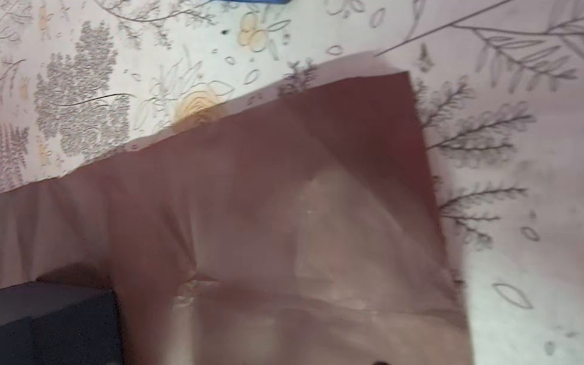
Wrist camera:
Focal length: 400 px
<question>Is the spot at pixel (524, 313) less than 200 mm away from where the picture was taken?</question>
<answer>Yes.</answer>
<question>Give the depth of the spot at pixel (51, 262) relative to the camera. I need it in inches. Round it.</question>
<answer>About 12 in.</answer>
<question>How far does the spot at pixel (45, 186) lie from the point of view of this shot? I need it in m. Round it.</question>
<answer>I'd say 0.29 m.</answer>
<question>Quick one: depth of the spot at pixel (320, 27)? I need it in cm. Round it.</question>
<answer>Looks like 15 cm.</answer>
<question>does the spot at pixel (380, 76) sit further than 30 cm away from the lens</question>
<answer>No.</answer>
